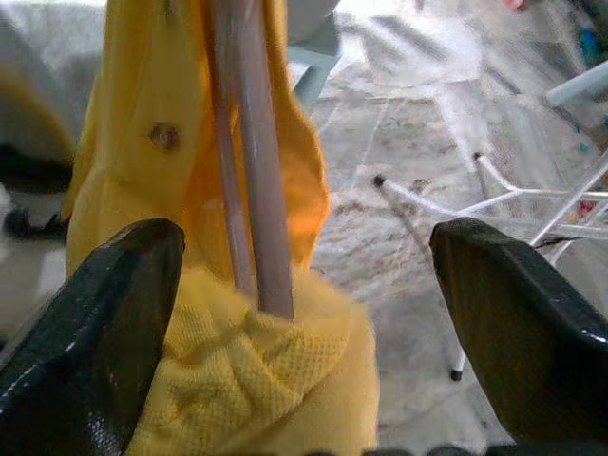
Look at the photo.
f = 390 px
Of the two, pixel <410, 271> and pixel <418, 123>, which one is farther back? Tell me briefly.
Pixel <418, 123> is further away.
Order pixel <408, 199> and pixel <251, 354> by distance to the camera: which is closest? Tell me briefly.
Pixel <251, 354> is in front.
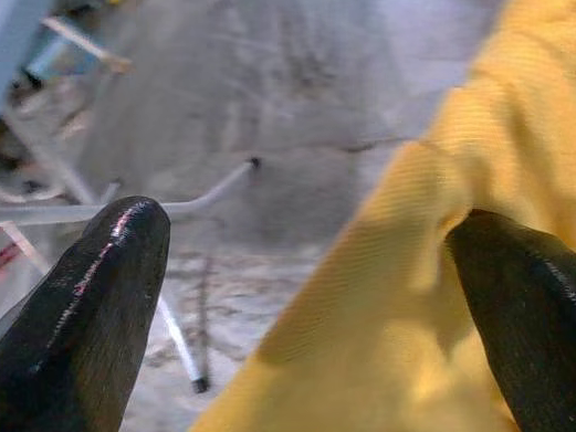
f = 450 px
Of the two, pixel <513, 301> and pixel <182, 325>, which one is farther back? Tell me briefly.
Pixel <182, 325> is further away.
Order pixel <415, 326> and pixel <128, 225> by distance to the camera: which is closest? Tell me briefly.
Pixel <128, 225> is in front.
